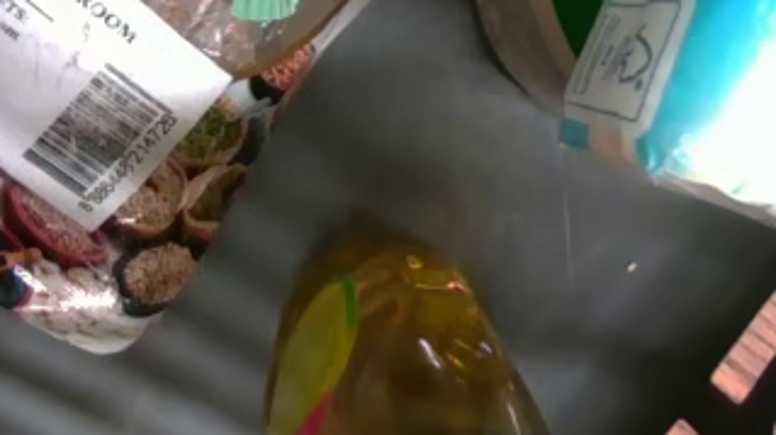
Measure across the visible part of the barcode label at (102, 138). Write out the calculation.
Actual span ≈ 1.2 cm
Endpoints: (66, 108), (127, 159)
Apparent span = √((127 - 66)² + (159 - 108)²) = 80 px
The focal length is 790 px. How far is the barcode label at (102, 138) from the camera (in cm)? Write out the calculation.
Depth = focal length · actual span / apparent span = 790 · 1.2 / 80 = 11.8 cm
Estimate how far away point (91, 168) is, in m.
0.133
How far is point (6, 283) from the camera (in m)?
0.146
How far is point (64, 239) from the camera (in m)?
0.144
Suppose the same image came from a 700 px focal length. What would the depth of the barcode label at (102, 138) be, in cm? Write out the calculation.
Depth = focal length · actual span / apparent span = 700 · 1.2 / 80 = 10.5 cm
